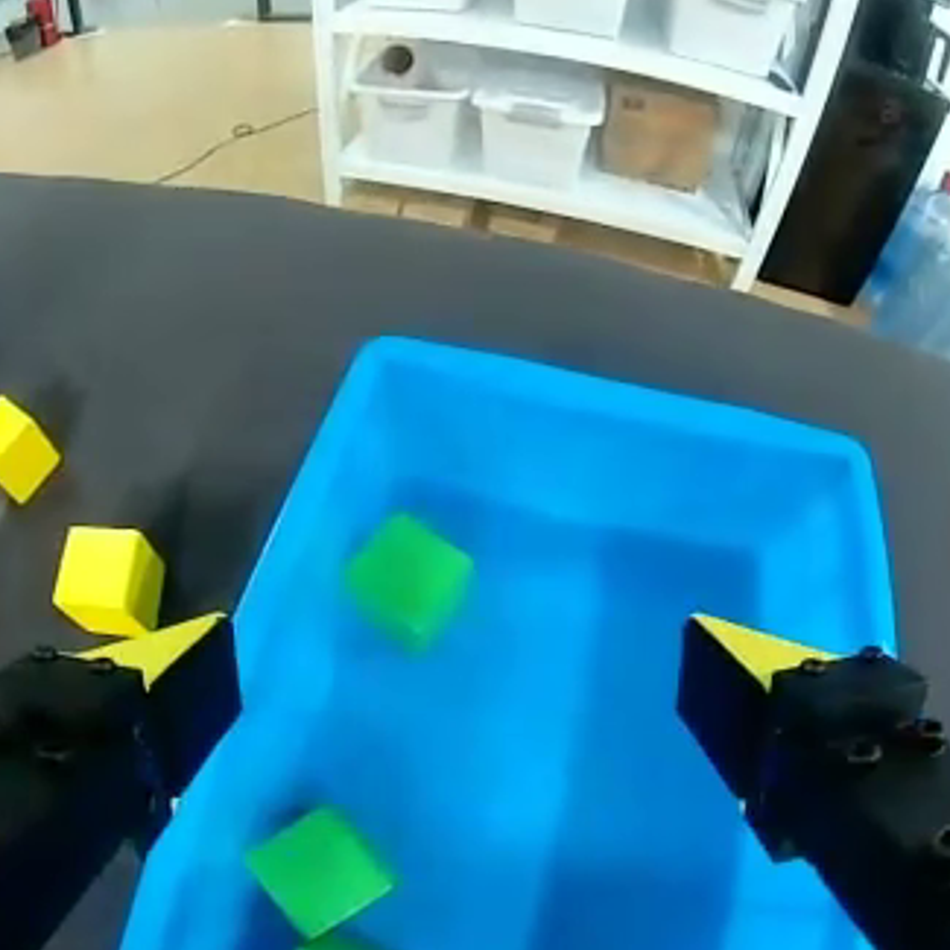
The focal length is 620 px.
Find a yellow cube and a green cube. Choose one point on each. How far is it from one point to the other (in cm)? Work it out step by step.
Yellow cube: pixel (10, 445), depth: about 20.2 cm
Green cube: pixel (407, 577), depth: about 18.5 cm
Offset across the image: about 17.7 cm
Depth offset = 20.2 - 18.5 = 1.7 cm
Straight-line distance = sqrt(offset across the image^2 + depth offset^2) = sqrt(17.7^2 + 1.7^2) = 17.8 cm
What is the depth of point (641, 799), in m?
0.166
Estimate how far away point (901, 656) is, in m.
0.202
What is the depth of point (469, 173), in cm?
141.7
